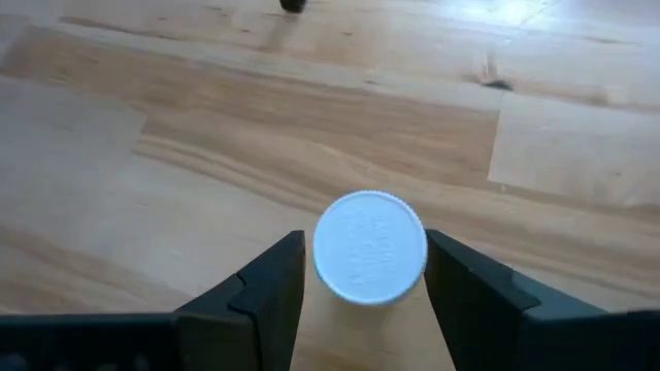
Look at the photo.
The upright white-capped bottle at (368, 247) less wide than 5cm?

Yes.

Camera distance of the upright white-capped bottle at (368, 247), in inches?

3.2

